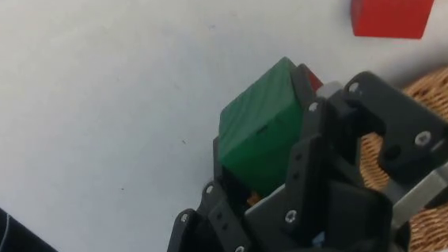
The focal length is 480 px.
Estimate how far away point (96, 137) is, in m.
0.535
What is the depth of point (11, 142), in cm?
55.9
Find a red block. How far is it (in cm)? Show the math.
Position in the image: (392, 9)
Endpoints: (350, 12), (430, 12)
Apparent size = 430 - 350 = 80 px
Physical size ~ 5.8 cm
Depth = focal length * physical size / apparent size = 480 * 5.8 / 80 = 34.8 cm
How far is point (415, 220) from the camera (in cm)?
51.2
